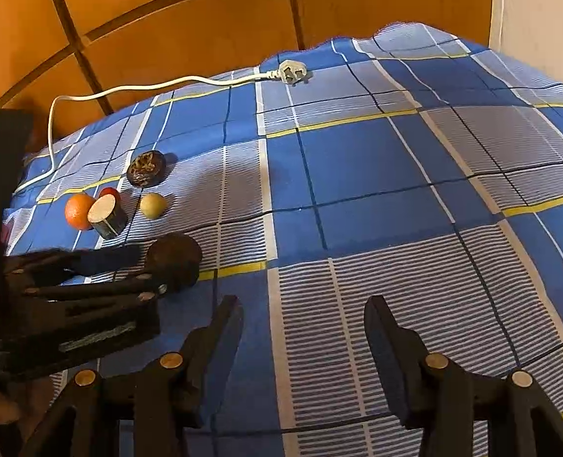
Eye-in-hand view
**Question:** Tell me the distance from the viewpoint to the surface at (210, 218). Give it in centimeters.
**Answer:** Around 24 cm.

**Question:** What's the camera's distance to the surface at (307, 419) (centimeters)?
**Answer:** The camera is 13 cm from the surface at (307, 419).

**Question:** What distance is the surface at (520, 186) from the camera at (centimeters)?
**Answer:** Close to 20 cm.

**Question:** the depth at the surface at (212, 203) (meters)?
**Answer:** Looks like 0.26 m.

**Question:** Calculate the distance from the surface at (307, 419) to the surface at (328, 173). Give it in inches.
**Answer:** Straight line: 7 in.

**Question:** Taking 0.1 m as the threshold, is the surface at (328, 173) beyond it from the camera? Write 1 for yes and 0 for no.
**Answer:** 1

